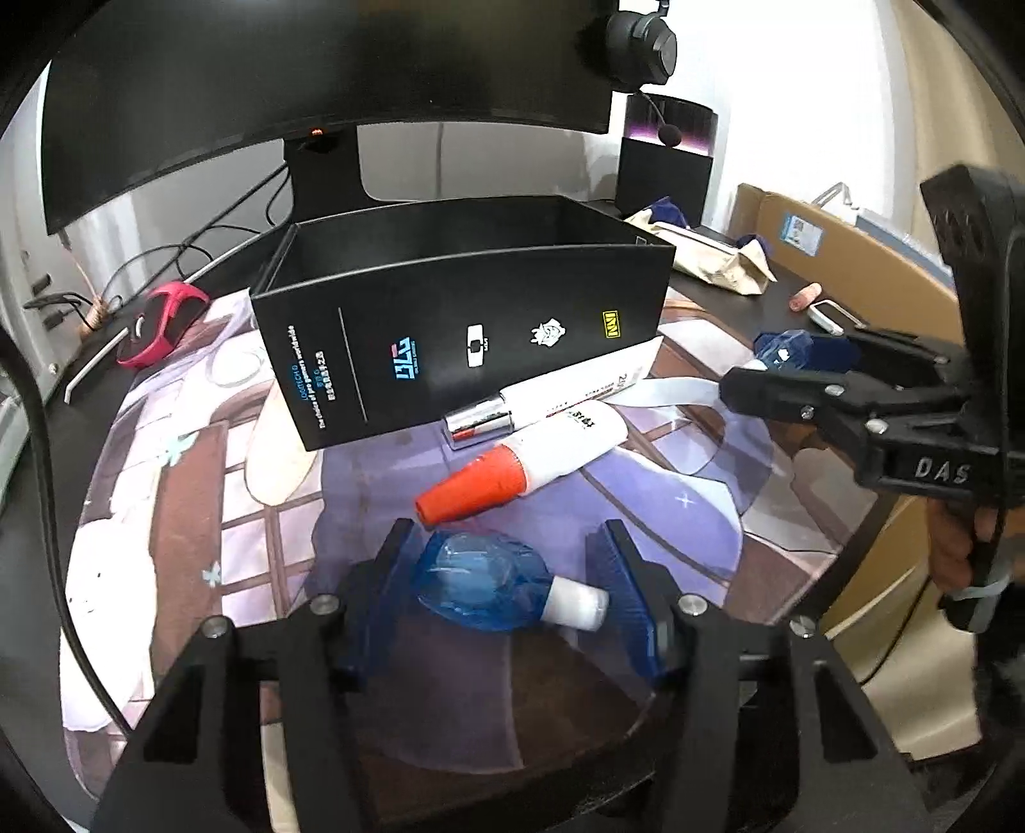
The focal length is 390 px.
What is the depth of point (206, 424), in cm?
16.3
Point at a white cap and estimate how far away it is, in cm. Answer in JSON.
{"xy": [578, 605], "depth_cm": 9.9}
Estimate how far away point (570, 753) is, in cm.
7.7
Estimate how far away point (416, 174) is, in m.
0.451
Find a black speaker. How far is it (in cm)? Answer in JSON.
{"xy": [653, 172], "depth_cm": 41.9}
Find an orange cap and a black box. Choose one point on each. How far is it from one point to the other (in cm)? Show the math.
Orange cap: at (485, 484), depth ≈ 12.5 cm
Black box: at (393, 316), depth ≈ 13.0 cm
Offset in the image plane ≈ 6.6 cm
Depth offset = 13.0 - 12.5 = 0.5 cm
Distance = √(offset in the image plane² + depth offset²) = √(6.6² + 0.5²) = 6.6 cm
